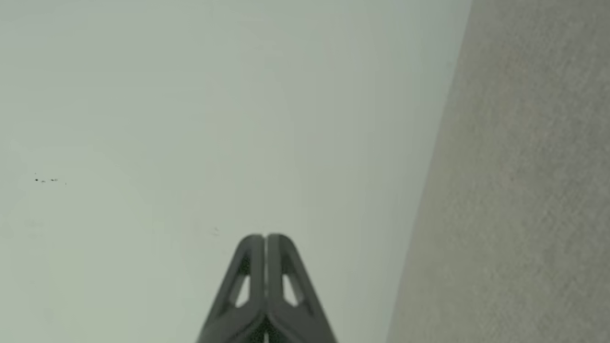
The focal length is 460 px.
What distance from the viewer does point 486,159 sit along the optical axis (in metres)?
0.31

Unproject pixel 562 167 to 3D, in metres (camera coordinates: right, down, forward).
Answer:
(0.123, -0.002, 0.228)

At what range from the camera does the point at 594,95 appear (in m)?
0.21

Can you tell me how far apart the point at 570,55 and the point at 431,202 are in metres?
0.21

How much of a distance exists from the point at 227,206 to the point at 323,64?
0.26 m

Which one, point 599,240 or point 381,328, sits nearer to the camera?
point 599,240

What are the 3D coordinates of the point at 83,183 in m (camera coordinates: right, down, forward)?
(-0.339, 0.016, 0.661)

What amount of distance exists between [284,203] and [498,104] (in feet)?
1.40

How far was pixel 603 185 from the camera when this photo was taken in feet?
0.66

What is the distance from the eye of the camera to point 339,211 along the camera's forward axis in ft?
2.29

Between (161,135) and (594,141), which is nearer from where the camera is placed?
(594,141)

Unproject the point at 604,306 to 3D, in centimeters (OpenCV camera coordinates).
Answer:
(12.6, 5.7, 19.4)

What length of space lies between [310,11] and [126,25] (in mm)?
225

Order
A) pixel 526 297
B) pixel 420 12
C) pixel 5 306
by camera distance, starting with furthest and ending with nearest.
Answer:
pixel 5 306 > pixel 420 12 > pixel 526 297

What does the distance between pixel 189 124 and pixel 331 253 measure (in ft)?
1.01

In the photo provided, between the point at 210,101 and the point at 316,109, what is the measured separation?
0.14 m

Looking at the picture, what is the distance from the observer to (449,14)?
0.56 meters

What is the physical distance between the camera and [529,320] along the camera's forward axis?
0.802 feet

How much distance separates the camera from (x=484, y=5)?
1.107 ft

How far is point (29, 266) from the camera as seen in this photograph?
73.5 cm

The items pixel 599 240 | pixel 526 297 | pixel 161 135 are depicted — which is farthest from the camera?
pixel 161 135

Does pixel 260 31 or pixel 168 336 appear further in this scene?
pixel 168 336

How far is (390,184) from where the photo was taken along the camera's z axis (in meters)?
0.67
